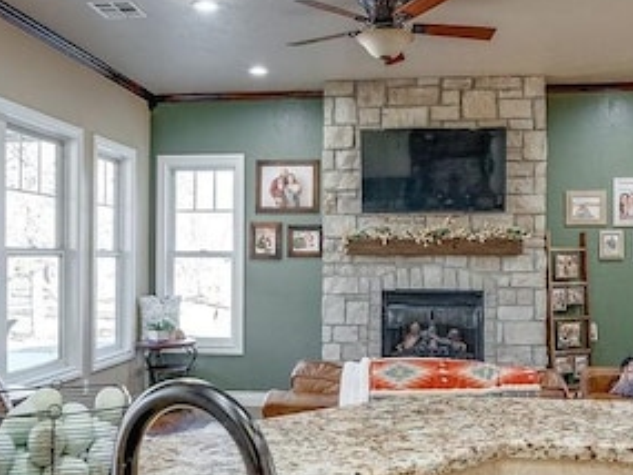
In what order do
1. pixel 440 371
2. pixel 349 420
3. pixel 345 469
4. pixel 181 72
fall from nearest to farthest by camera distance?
1. pixel 345 469
2. pixel 349 420
3. pixel 440 371
4. pixel 181 72

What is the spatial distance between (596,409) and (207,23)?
12.7 feet

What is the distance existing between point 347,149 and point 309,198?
61cm

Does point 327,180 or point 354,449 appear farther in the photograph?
point 327,180

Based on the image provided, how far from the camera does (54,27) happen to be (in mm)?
4843

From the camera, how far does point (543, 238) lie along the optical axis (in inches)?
240

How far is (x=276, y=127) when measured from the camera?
6732mm

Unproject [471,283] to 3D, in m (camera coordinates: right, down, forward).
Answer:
(1.28, 0.38, 6.15)

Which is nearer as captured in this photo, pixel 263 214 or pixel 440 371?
pixel 440 371

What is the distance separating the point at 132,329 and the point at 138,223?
3.03 feet

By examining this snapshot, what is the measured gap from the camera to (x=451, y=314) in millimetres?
6145

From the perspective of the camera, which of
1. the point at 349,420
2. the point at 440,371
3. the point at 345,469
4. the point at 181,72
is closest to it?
the point at 345,469

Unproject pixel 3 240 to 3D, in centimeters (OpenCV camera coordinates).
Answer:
(-192, 2, 465)

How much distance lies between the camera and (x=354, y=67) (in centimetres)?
588

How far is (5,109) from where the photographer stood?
179 inches

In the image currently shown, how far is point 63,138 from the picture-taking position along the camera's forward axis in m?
5.38

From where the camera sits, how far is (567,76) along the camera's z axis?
6.10m

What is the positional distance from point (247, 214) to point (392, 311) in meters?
1.58

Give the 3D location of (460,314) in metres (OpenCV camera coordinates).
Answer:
(1.18, 0.63, 6.14)

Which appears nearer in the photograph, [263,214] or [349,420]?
[349,420]

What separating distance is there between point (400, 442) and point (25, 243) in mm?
4351

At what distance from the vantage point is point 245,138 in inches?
266

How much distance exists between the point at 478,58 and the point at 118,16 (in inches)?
102
